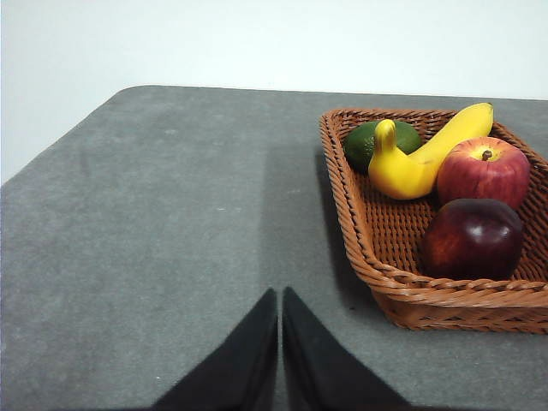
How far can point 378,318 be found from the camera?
0.875ft

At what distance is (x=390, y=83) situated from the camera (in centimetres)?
70.3

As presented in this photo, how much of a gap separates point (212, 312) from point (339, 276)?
0.328 ft

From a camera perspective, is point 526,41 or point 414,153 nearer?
point 414,153

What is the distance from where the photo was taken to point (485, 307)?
0.681 feet

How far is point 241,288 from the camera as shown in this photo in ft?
0.94

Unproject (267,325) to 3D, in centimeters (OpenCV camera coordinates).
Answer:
(-0.3, 2.9, 9.6)

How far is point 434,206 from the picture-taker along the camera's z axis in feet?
1.22

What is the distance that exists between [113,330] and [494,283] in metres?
0.23

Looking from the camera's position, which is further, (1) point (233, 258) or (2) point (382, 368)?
(1) point (233, 258)

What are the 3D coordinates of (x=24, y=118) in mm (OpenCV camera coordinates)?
(-474, -162, 722)

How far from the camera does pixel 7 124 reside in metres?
0.73

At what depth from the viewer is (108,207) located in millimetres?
366

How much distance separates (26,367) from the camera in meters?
0.23

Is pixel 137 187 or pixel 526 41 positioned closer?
pixel 137 187

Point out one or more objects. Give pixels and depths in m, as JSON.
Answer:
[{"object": "apple", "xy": [484, 172], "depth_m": 0.308}, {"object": "plum", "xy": [472, 239], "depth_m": 0.251}, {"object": "basket", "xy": [360, 248], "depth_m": 0.234}]

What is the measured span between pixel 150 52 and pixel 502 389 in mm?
670

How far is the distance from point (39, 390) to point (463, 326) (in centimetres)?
25.2
